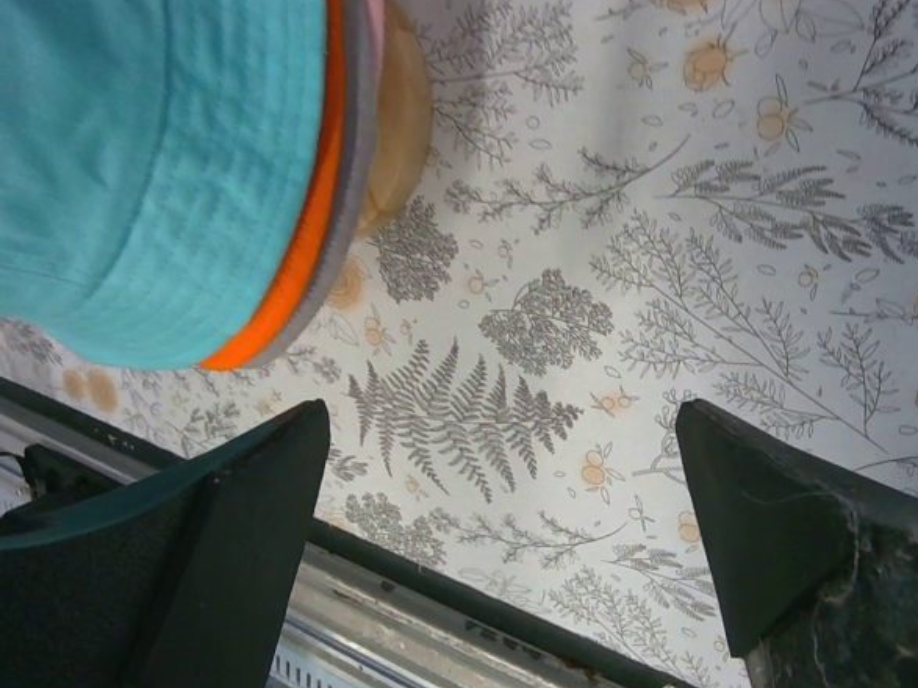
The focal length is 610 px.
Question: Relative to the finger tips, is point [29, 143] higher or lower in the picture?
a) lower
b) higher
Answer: b)

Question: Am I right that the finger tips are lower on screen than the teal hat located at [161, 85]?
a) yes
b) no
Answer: a)

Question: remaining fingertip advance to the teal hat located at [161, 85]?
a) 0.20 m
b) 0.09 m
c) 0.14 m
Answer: b)

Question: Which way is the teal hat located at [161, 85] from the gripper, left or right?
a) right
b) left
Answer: b)

